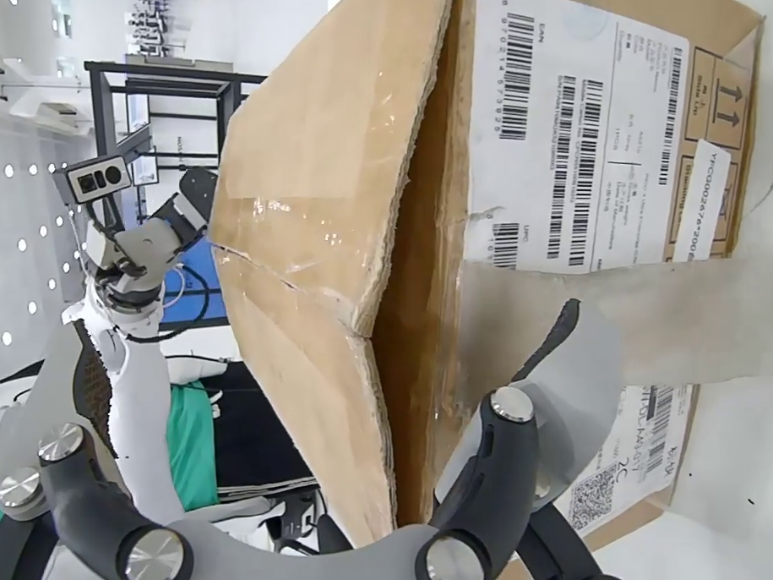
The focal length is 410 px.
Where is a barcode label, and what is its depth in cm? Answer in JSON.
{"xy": [519, 27], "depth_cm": 10.9}
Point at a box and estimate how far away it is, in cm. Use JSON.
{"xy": [515, 95], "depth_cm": 11.3}
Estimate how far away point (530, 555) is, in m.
0.083
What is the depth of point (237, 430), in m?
0.881
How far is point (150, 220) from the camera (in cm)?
38.2
